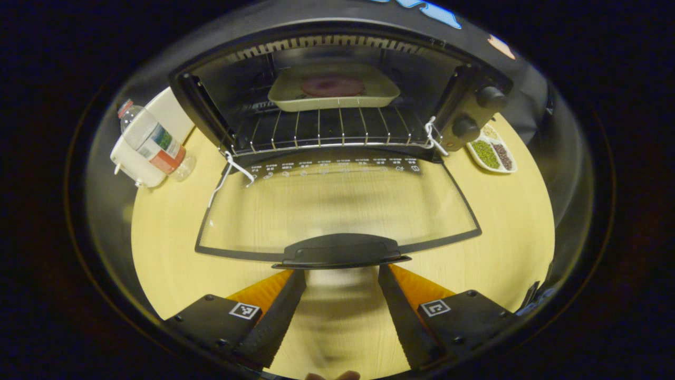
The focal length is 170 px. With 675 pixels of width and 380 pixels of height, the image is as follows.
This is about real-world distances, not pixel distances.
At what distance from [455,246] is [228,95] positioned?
353 millimetres

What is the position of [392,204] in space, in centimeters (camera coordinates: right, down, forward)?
(6.5, 1.5, 19.4)

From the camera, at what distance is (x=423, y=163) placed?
21.5 centimetres

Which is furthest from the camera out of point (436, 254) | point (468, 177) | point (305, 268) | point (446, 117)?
point (468, 177)

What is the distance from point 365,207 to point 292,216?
8.6cm

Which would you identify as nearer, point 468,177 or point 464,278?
point 464,278

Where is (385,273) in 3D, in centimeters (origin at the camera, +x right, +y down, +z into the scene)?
(4.1, 7.8, 12.5)

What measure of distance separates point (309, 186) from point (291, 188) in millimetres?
23

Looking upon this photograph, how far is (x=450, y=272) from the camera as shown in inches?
6.10

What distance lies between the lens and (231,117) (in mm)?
160

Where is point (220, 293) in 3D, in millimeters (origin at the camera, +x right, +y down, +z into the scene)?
(-158, 152, 144)

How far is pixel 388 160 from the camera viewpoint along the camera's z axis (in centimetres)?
21.7

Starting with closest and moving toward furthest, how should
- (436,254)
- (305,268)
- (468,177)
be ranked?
(305,268) < (436,254) < (468,177)

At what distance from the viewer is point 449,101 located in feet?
0.404

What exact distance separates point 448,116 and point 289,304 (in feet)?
0.823

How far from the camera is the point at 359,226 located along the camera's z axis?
18.4 cm

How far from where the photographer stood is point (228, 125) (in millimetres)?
160

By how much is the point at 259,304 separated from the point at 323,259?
0.205ft

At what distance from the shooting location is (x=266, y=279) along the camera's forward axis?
11.1cm

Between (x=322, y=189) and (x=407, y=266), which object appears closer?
(x=407, y=266)

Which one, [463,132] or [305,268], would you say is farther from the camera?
[463,132]

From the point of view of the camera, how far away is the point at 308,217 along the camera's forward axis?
7.43 inches

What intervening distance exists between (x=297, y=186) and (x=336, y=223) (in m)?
0.073
